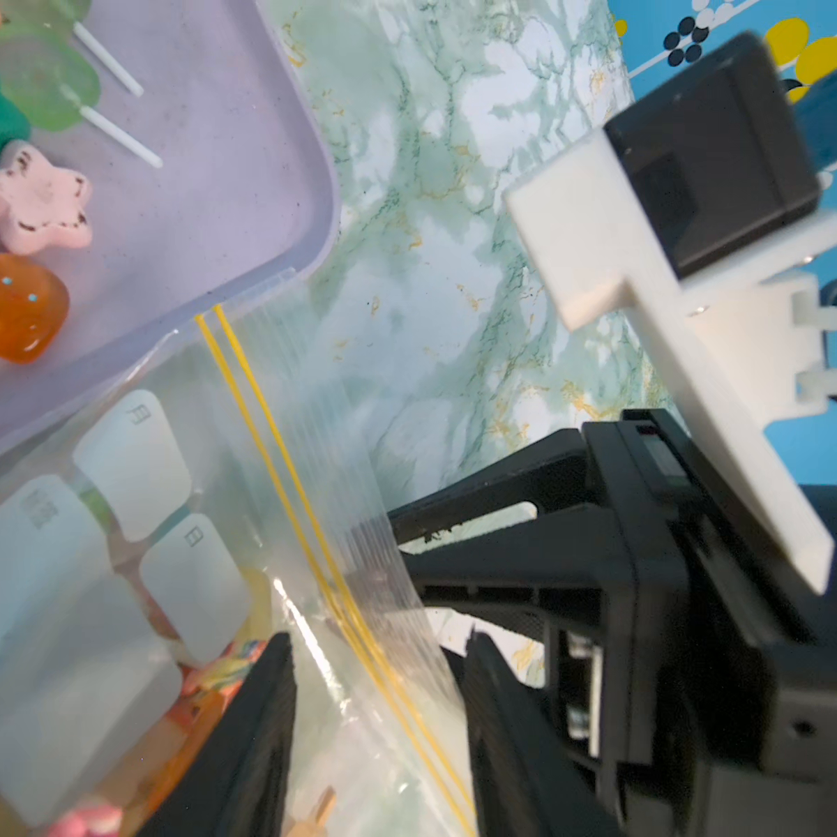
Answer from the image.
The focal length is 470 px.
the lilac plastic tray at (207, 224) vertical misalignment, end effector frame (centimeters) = 7 up
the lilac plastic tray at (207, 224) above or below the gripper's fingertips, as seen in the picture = above
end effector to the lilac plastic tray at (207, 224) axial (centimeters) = 9
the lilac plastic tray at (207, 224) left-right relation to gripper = left
